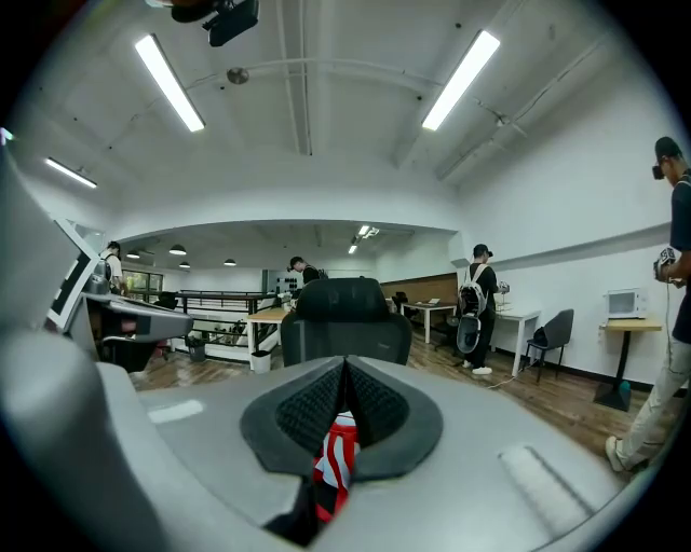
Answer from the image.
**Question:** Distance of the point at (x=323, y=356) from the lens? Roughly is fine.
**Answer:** Approximately 0.6 meters.

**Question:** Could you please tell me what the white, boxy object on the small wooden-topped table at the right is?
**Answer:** It looks like a microwave oven.

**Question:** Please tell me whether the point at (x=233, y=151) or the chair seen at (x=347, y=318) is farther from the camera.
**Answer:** The point at (x=233, y=151) is the farther one.

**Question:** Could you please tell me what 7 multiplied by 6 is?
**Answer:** It is 42.

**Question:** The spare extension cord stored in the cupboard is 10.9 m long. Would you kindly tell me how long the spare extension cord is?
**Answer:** The spare extension cord is 10.9 m long.

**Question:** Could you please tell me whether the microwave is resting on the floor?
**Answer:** No, it isn't.

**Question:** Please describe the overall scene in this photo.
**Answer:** This is a wide fisheye view of a bright indoor workspace with white walls, a wooden floor and long ceiling lights. Several people wearing dark caps stand around the room near tables and chairs. The gripper's grey body and dark jaws fill the foreground, with something red and white visible between the jaws.

